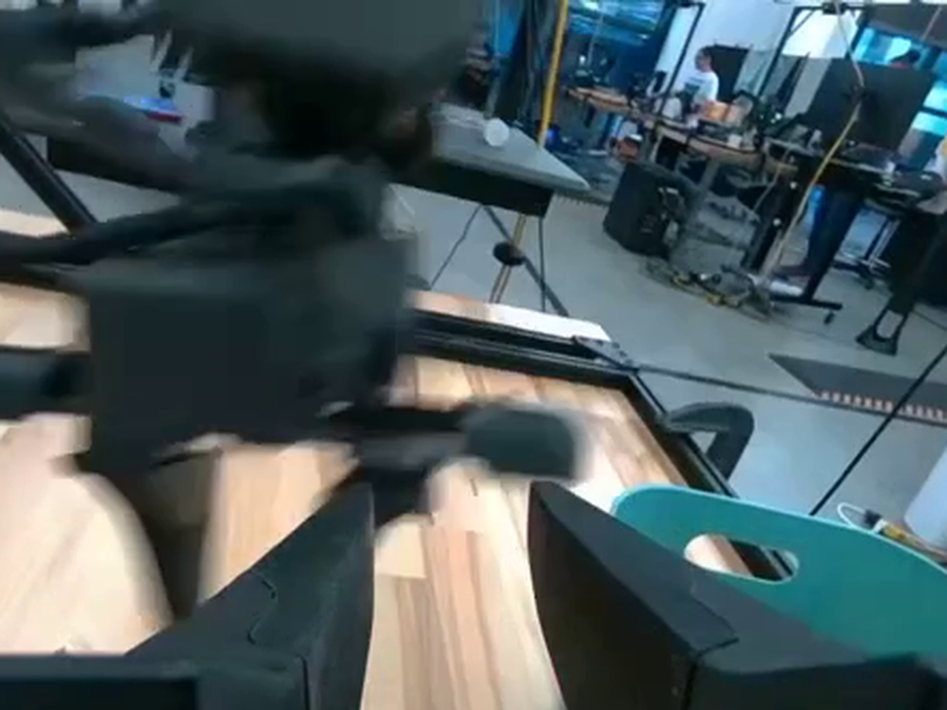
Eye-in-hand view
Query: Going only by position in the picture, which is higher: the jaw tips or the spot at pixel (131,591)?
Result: the jaw tips
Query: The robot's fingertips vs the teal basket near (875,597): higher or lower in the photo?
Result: higher
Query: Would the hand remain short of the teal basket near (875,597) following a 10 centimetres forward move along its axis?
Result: yes
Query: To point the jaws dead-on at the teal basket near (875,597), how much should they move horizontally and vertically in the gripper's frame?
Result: right 232 millimetres / down 163 millimetres
